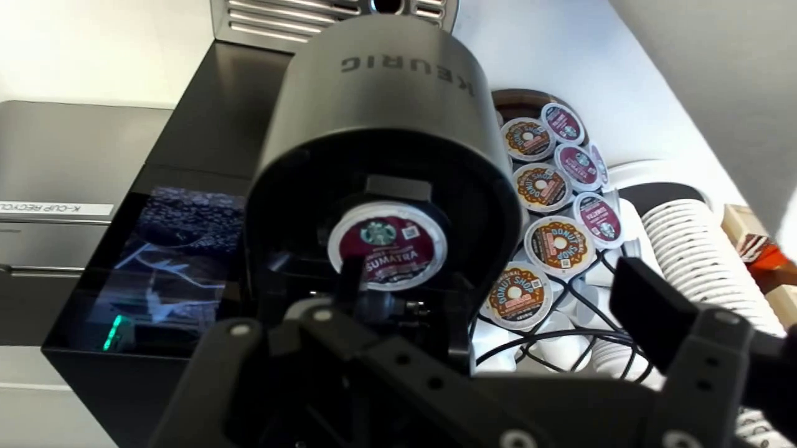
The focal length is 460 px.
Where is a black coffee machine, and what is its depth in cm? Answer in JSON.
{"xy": [386, 81], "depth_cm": 17.6}
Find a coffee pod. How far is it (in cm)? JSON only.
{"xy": [398, 242], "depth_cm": 19.0}
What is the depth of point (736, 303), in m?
0.49
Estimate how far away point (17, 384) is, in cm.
50.9
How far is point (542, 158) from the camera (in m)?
0.41
